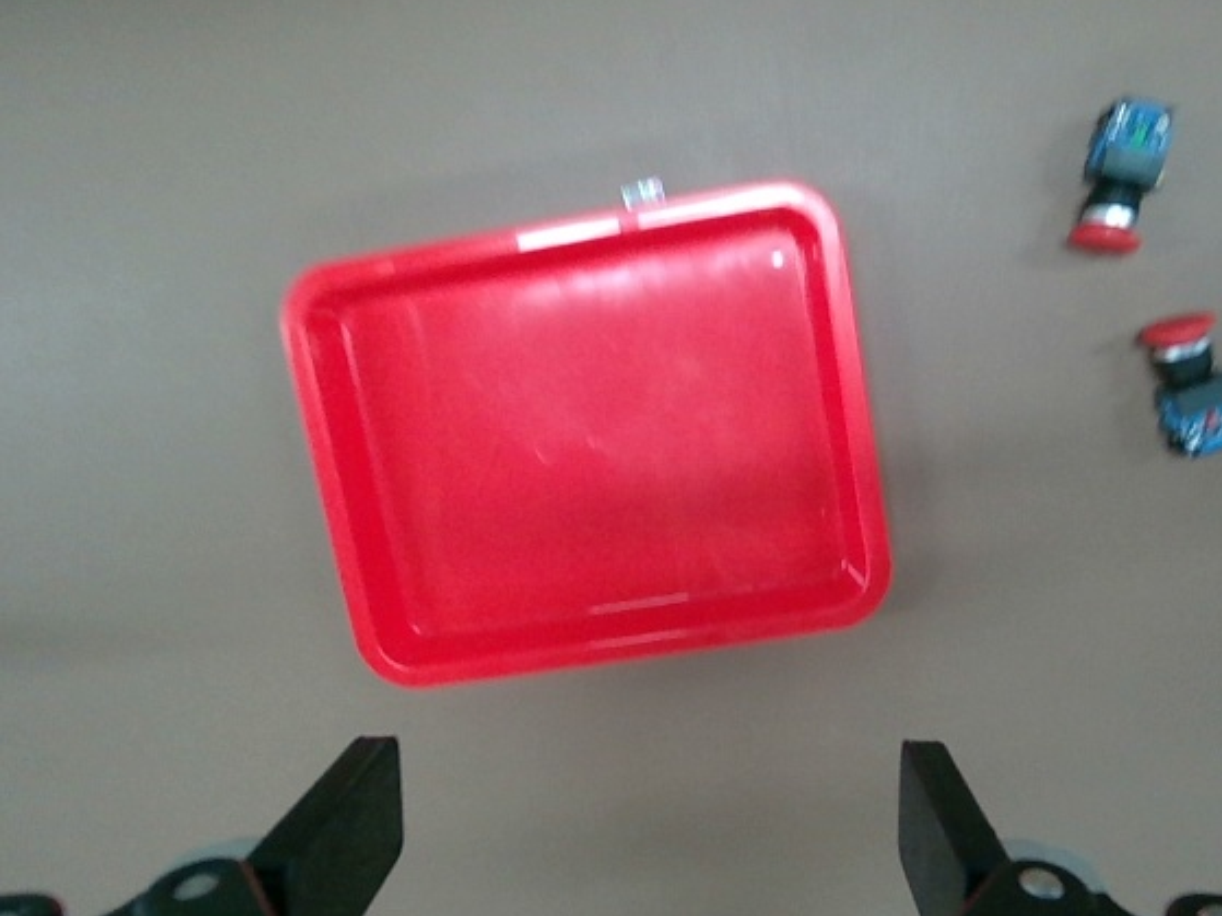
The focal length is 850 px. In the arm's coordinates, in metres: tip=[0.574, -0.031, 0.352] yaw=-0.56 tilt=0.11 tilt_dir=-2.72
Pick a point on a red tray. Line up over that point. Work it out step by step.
Red tray: pixel (593, 429)
Where the gripper would land: (724, 435)
Error right in the image ≈ -0.081 m
Error up in the image ≈ 0.005 m
Image right, in the arm's axes = (cos(yaw), sin(yaw)) = (cos(-0.56), sin(-0.56)) = (0.847, -0.531)
Image up, in the arm's axes = (-sin(yaw), cos(yaw)) = (0.531, 0.847)
Move = error right · image right + error up · image up = -0.081 · (0.847, -0.531) + 0.005 · (0.531, 0.847) = (-0.066, 0.047) m
Target = tip + move = (0.574, -0.031) + (-0.066, 0.047) = (0.508, 0.016) m
Distance to move = √((-0.066)² + 0.047²) = 0.081 m
Lined up already (within 0.02 m)? 0.081 ≥ 0.02, so no
